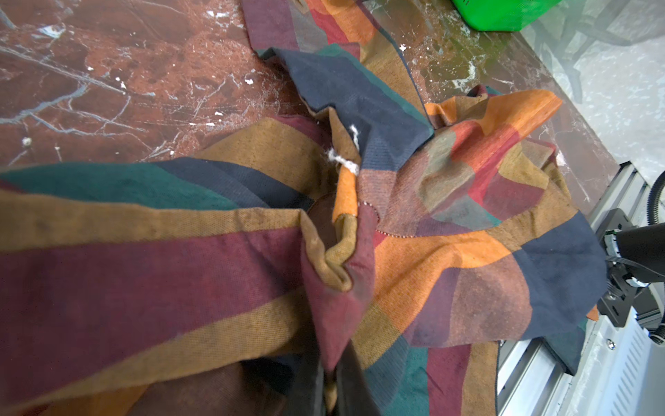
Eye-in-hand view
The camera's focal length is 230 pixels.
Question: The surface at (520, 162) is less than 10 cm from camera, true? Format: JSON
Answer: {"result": false}

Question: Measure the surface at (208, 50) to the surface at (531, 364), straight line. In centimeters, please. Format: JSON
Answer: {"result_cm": 37.8}

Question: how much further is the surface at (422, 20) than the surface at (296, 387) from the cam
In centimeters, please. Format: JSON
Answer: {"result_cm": 29.1}

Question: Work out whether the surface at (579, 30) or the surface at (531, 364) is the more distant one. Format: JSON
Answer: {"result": "surface at (579, 30)"}

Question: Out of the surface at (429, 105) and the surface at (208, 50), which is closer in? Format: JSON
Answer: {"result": "surface at (208, 50)"}

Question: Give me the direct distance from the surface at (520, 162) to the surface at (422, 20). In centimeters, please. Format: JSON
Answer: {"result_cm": 25.9}

